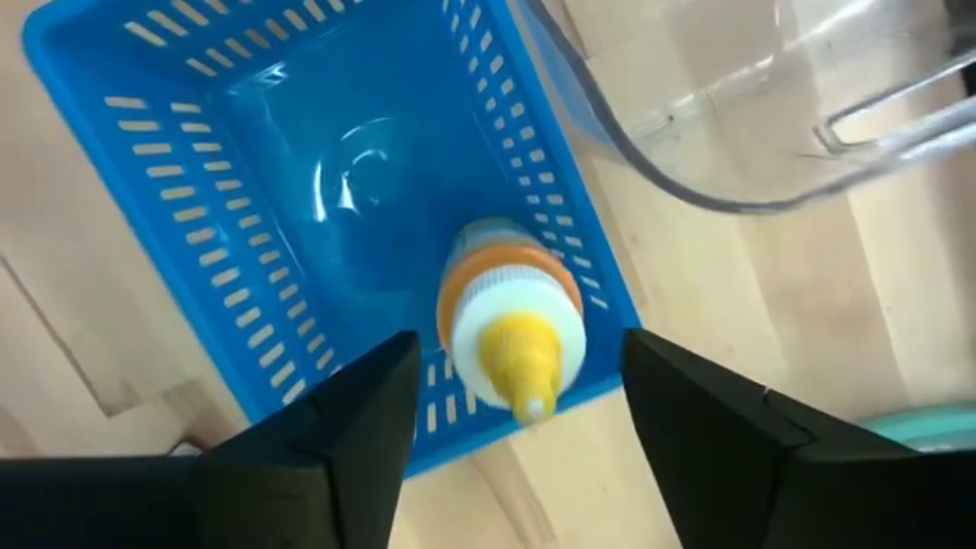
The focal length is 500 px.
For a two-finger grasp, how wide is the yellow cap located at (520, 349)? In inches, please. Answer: ~0.6 inches
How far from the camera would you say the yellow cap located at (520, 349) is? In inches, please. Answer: ~3.4 inches
